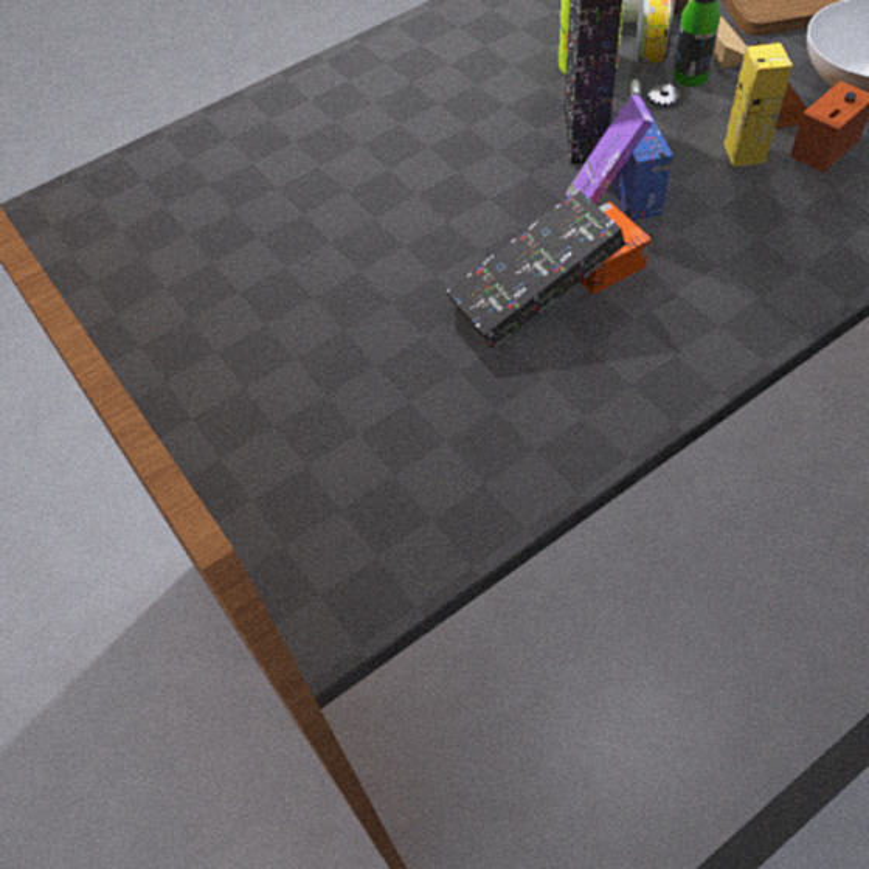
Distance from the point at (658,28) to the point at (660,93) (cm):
7.4 cm
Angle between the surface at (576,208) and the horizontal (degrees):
18°
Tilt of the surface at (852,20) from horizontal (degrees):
60°
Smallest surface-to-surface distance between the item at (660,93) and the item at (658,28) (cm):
3.4 cm
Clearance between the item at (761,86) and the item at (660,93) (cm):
9.0 cm
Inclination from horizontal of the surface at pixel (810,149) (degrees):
90°
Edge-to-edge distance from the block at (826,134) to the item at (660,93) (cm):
15.5 cm
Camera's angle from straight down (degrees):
35°
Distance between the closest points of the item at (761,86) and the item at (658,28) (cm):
14.7 cm
